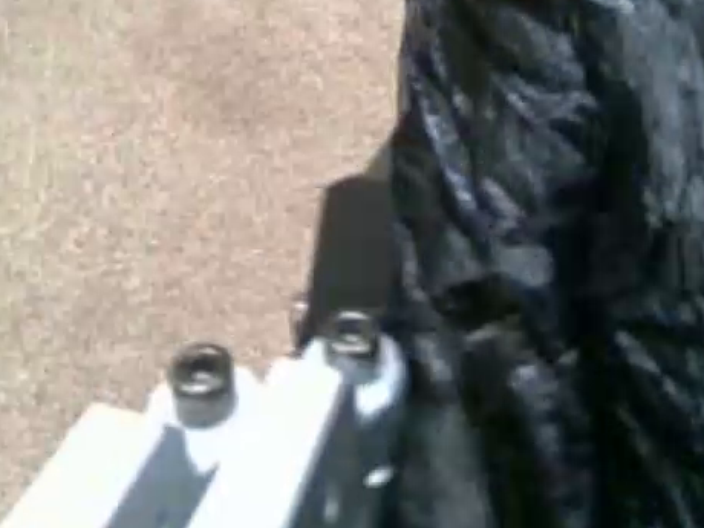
(1) the depth at the spot at (11, 224)? Report lengths in mm. Tell me briefly.
Solution: Maybe 379 mm.
(2) Less than 300 mm from the camera: is that where the spot at (363, 13) is?
Solution: nope
(3) Estimate the camera's range to the spot at (42, 207). Report lengths in mm. Tell me briefly.
Solution: 381 mm or so.
(4) How far back from the lens is the spot at (81, 326)? Report lengths in mm. Tell me briefly.
Solution: Somewhere near 362 mm.
(5) Depth estimate for the spot at (45, 345), please. Report lengths in mm. Tell me briefly.
Solution: Depth: 360 mm.
(6) need distance the spot at (115, 323) to the spot at (81, 326)
Report lengths in mm. Tell me briefly.
Solution: About 15 mm, straight-line.
(7) What's the depth of the spot at (115, 121) in this frame? Report lengths in mm. Tell me briefly.
Solution: Looks like 394 mm.
